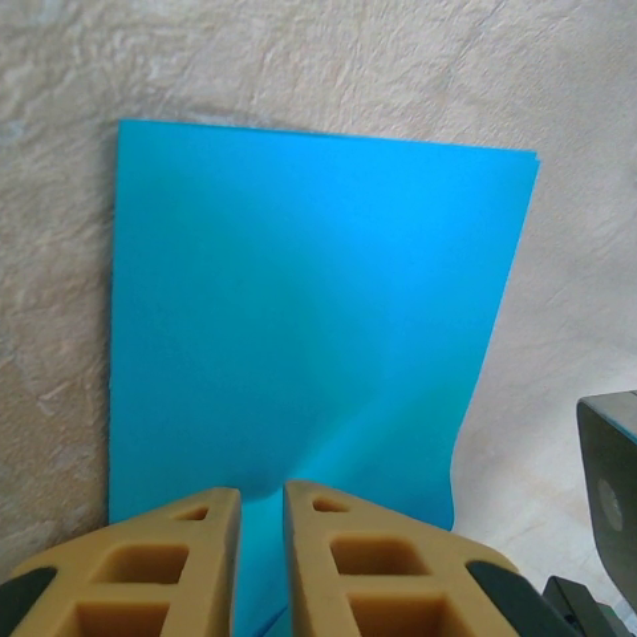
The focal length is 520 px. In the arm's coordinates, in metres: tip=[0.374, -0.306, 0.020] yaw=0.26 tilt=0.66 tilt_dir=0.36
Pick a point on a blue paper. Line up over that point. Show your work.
Blue paper: at (311, 282)
Going straight down, the gripper lands at: (253, 502)
Offset right in the image ≈ 0.010 m
Offset up in the image ≈ 0.042 m
Image right, in the arm's axes = (cos(yaw), sin(yaw)) = (cos(0.26), sin(0.26)) = (0.966, 0.257)
Image up, in the arm's axes = (-sin(yaw), cos(yaw)) = (-0.257, 0.966)
Move = offset right × image right + offset up × image up = 0.010 × (0.966, 0.257) + 0.042 × (-0.257, 0.966) = (-0.001, 0.043) m
New position = tip + move = (0.374, -0.306) + (-0.001, 0.043) = (0.373, -0.263) m
Length of the move = √((-0.001)² + 0.043²) = 0.043 m
Already lined up (within 0.02 m)? 0.043 ≥ 0.02, so no
